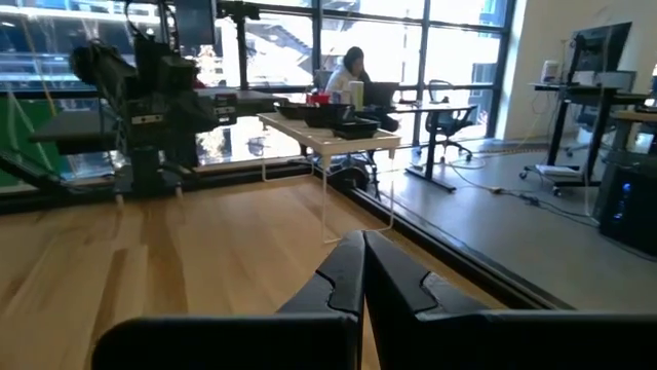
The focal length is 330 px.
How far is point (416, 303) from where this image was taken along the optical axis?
2.43 inches

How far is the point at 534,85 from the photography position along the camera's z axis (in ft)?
11.956

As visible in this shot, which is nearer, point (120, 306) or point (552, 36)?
point (120, 306)

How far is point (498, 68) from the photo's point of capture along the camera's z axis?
14.310 feet

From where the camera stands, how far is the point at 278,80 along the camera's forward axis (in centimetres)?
331.5

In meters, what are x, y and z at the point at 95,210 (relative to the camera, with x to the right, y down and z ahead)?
(-0.437, 0.044, 0.604)

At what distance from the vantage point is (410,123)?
4.001m

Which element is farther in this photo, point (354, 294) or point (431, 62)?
point (431, 62)

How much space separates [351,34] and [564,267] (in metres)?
2.855

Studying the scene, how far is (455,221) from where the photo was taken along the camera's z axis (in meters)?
2.622

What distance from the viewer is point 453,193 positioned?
10.455 ft

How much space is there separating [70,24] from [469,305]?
3.394 metres

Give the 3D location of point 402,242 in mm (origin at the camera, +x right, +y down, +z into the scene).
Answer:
(105, 85, 509)

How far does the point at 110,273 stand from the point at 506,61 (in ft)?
16.211

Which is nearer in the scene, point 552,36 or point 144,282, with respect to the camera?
point 144,282

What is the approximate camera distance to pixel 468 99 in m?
4.373

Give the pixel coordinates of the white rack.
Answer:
(309, 135)

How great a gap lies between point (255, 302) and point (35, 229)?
420mm
